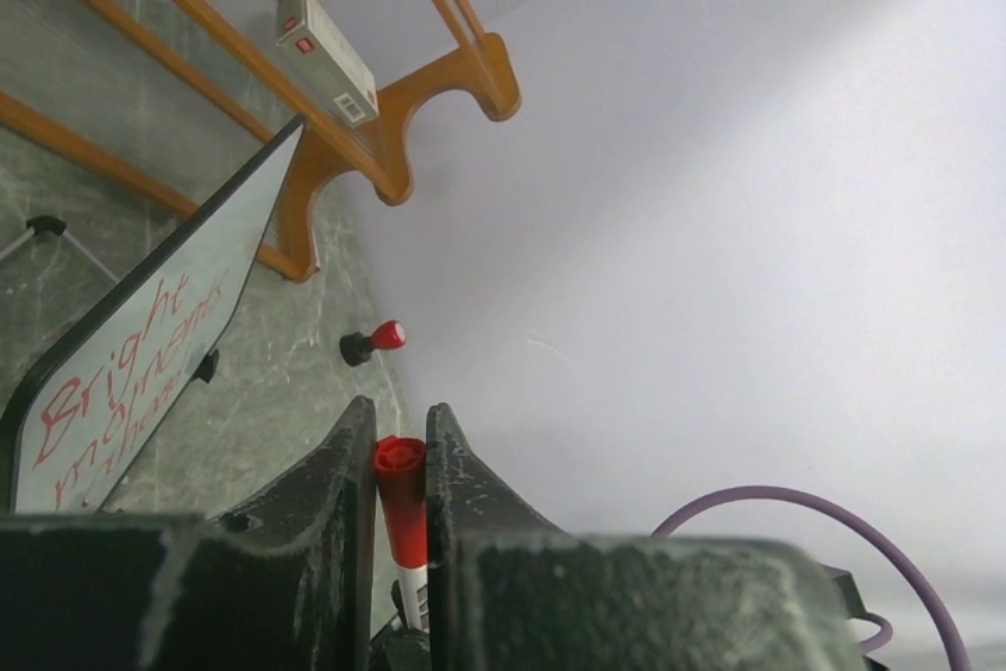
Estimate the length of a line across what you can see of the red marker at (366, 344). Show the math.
True span ~ 8.4 cm
Opposite edges: (342, 353), (405, 332)
Span in the image = sqrt((405 - 342)**2 + (353 - 332)**2) = 66 px
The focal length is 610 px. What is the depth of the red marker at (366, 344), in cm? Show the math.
Depth = focal length * true span / span in the image = 610 * 8.4 / 66 = 77.6 cm
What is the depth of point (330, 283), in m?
0.775
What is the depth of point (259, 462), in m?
0.548
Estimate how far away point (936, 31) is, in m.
0.673
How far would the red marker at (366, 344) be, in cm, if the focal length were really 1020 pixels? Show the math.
Depth = focal length * true span / span in the image = 1020 * 8.4 / 66 = 129.8 cm
